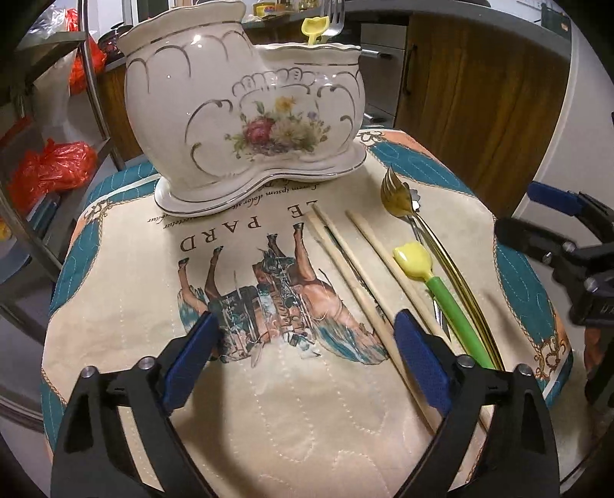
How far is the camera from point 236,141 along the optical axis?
0.129 m

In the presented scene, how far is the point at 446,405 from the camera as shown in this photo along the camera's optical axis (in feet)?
0.177

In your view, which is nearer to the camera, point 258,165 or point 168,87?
point 168,87

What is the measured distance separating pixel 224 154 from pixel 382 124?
655 millimetres

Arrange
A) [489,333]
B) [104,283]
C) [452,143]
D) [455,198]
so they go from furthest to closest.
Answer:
[452,143]
[455,198]
[104,283]
[489,333]

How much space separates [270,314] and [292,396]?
0.152 ft

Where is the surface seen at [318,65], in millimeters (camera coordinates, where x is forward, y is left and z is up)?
(111, -9, 113)

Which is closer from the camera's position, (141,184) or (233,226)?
(233,226)

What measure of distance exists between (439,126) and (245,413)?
612mm

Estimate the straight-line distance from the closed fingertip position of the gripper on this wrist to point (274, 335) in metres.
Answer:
0.022

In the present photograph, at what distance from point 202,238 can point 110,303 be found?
0.286 feet

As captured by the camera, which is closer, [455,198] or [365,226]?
[365,226]

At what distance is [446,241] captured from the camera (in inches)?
6.19

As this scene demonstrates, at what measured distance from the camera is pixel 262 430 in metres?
0.085

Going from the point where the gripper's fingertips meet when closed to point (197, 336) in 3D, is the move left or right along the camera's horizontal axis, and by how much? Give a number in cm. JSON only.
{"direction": "left", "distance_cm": 4.5}

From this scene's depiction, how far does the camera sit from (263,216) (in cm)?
17.4

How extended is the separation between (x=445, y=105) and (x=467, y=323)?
20.29 inches

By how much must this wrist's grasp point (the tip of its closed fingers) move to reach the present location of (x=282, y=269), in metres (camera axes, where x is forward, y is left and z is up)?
(0.013, 0.013, 0.024)

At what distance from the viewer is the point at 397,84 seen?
1.586 ft

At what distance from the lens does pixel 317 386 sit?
100 millimetres

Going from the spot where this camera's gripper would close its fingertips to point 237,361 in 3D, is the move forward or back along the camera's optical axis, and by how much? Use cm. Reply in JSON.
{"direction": "back", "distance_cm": 2.4}

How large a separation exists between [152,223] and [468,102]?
57.1 centimetres

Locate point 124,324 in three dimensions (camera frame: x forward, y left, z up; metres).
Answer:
(0.114, 0.115, -0.047)

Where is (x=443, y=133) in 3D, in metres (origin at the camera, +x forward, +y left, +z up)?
(0.431, -0.325, 0.276)

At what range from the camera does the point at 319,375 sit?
0.103 meters

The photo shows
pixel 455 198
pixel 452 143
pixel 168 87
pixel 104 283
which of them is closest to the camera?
pixel 168 87

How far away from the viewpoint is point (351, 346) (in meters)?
0.113
